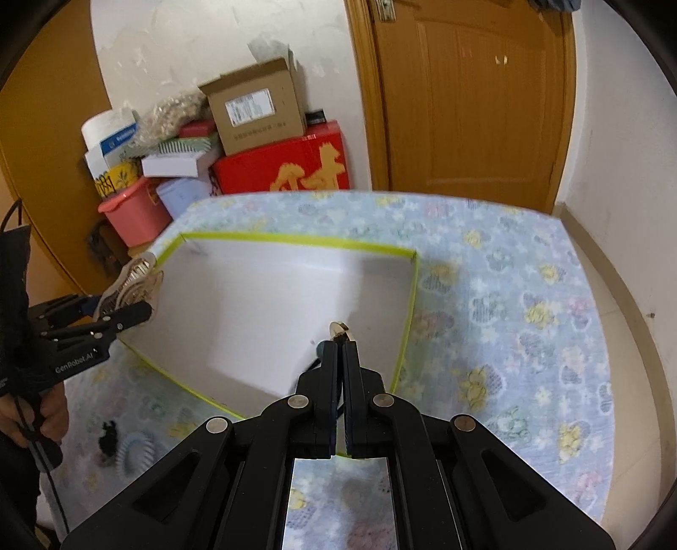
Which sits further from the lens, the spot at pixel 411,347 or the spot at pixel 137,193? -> The spot at pixel 137,193
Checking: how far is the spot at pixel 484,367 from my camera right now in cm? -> Approximately 15.4cm
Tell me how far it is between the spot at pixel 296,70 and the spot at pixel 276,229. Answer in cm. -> Approximately 68.0cm
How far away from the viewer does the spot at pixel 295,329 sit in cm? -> Approximately 20.0cm
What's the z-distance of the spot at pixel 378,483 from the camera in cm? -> Approximately 11.8cm
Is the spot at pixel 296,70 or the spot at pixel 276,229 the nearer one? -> The spot at pixel 276,229
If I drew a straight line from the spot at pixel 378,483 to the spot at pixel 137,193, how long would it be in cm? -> Approximately 89.6cm
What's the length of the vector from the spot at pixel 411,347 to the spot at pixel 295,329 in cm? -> Approximately 8.9cm
